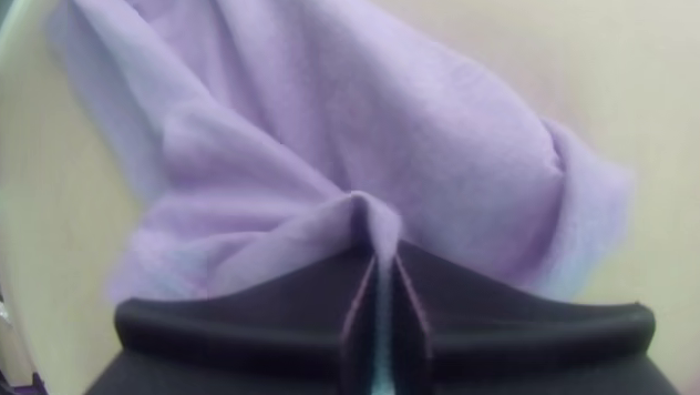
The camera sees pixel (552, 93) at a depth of 12.8 centimeters.
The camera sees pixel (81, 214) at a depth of 25.3 centimeters.
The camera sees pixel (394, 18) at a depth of 15.8 centimeters.
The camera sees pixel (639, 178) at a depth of 11.3 centimeters.
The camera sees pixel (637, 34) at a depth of 11.3 centimeters.
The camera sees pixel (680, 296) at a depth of 10.2 centimeters.
